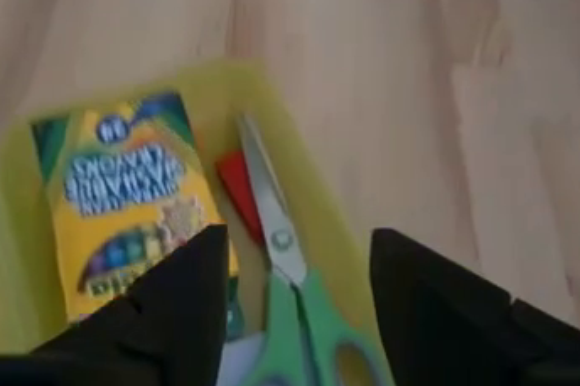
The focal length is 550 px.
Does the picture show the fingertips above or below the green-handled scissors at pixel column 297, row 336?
above

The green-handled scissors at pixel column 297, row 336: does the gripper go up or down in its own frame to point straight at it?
down

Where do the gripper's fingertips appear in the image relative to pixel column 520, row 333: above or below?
above

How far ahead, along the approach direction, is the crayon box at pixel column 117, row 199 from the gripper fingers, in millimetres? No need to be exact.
roughly 125 millimeters

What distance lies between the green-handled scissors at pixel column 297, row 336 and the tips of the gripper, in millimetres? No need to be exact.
roughly 147 millimeters

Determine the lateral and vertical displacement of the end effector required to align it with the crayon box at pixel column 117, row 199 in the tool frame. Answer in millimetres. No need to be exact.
left: 73 millimeters, down: 42 millimeters

